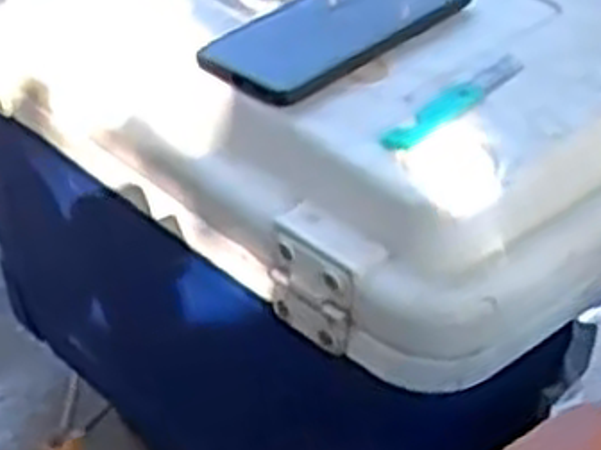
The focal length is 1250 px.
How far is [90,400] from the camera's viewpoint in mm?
1196

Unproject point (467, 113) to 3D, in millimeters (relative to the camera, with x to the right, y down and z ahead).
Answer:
(86, -57, 656)

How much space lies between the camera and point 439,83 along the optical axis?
0.676m

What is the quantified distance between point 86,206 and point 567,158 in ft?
1.035

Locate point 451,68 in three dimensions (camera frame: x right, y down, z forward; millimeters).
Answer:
(81, -83, 685)

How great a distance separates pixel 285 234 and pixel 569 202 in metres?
0.144

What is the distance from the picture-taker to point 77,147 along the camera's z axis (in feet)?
2.479

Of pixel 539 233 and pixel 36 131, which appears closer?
pixel 539 233

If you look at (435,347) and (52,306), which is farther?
(52,306)

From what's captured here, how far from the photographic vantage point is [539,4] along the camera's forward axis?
0.726 m

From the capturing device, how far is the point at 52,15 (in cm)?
80.5

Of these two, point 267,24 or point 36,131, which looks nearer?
point 267,24

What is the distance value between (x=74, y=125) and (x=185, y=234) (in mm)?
111

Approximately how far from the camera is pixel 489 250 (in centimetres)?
60.9

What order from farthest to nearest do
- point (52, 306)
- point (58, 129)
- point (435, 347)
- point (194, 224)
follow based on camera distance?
1. point (52, 306)
2. point (58, 129)
3. point (194, 224)
4. point (435, 347)

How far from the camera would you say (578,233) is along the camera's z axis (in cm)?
63.0

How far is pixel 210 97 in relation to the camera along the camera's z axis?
678 mm

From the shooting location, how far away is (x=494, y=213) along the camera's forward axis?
0.608 metres

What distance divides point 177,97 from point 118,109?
1.60 inches

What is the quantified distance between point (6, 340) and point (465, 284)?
30.17 inches

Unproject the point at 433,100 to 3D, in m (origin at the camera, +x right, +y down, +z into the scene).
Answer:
(0.069, -0.064, 0.662)

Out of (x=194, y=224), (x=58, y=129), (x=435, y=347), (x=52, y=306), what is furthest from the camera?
(x=52, y=306)

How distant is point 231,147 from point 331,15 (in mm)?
111
